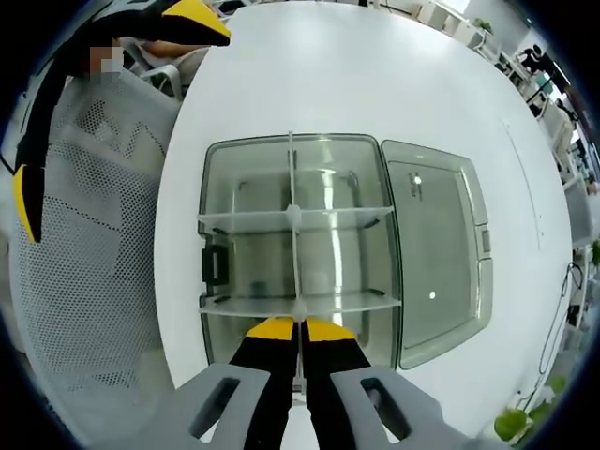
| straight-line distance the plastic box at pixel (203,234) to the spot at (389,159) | 0.135 metres |
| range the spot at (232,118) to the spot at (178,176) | 0.081 metres |
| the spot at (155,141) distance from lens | 0.168 metres |
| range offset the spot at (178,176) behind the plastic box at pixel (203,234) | 0.057 metres |
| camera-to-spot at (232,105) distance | 0.178 metres |
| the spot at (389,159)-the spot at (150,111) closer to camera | The spot at (389,159) |
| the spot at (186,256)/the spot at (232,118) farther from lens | The spot at (232,118) |
